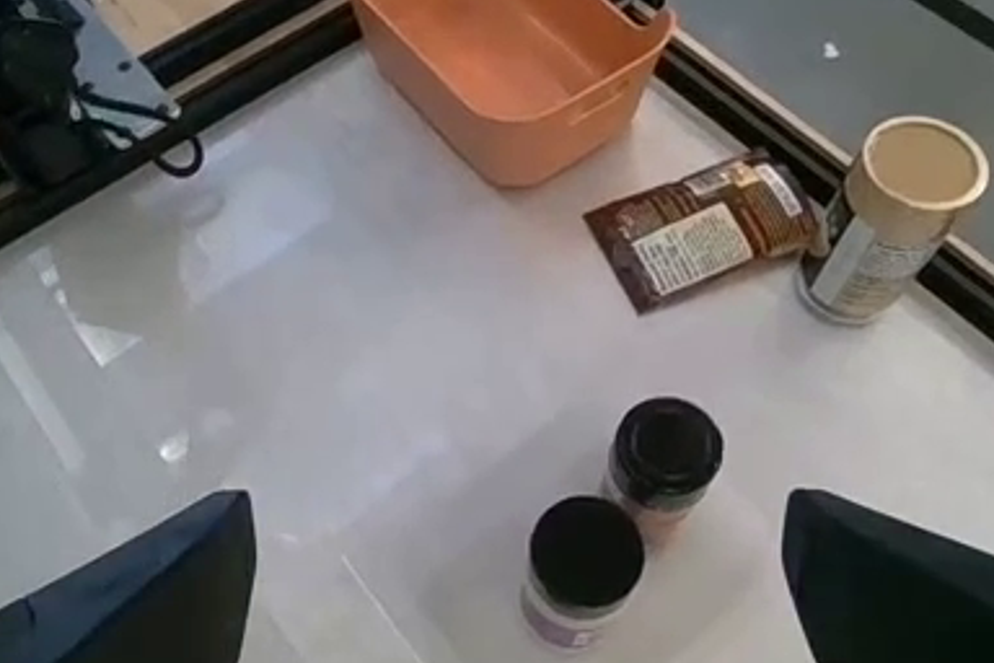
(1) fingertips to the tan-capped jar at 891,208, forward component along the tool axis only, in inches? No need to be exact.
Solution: approx. 12 inches
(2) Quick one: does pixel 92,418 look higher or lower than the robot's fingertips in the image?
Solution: higher
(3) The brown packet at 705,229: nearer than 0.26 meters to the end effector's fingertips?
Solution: no
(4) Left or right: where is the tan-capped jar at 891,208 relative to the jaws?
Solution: right
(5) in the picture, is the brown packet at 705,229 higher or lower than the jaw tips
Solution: higher
